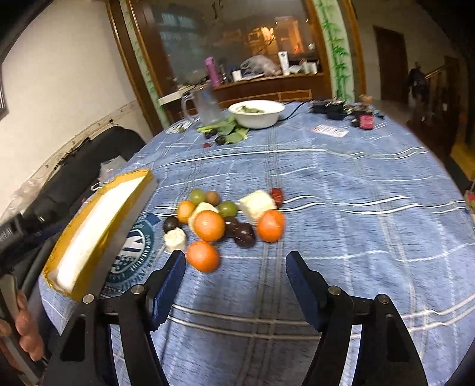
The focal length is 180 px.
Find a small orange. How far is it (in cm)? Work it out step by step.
Pixel: (202, 255)
Edges: (190, 244), (216, 269)
Apparent size = sqrt((216 - 190)^2 + (269 - 244)^2) = 36 px
Real size ≈ 3.7 cm
Depth = focal length * real size / apparent size = 180 * 3.7 / 36 = 18.5 cm
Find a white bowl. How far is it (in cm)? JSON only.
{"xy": [256, 123], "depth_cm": 43.3}
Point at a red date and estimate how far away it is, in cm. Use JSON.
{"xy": [276, 193], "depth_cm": 23.5}
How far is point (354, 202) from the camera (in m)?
0.204
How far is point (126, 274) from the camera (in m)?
0.209
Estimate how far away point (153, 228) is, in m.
0.268
